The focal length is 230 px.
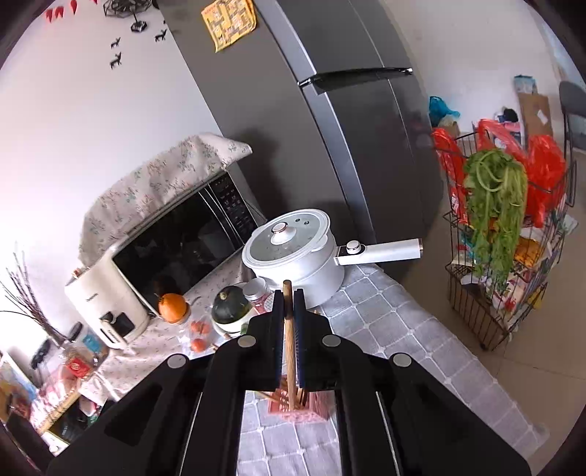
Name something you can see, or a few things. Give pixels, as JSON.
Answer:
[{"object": "wooden chopstick", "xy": [290, 351]}, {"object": "holder", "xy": [293, 404]}, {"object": "wire rack", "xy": [512, 256]}]

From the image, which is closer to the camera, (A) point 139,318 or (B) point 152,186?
(B) point 152,186

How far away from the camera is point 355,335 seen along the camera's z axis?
0.443 meters

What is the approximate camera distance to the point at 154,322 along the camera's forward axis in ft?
2.092

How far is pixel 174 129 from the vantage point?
31.20 inches

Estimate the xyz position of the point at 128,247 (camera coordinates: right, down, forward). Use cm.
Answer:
(-44.3, 1.4, 50.8)

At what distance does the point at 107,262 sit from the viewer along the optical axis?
0.557 m

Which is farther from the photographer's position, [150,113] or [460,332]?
[150,113]

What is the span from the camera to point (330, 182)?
2.086ft

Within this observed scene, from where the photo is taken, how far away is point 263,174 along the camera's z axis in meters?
0.870

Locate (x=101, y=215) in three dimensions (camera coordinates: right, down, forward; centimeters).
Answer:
(-48.6, -6.8, 43.2)

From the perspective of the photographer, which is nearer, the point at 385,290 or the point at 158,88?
the point at 385,290

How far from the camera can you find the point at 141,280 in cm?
54.4

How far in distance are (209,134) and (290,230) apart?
369 millimetres

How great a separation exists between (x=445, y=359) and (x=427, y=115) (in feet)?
3.722

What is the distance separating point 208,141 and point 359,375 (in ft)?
2.181

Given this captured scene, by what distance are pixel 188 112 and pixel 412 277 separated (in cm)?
119.6

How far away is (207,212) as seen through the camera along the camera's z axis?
64.2 centimetres
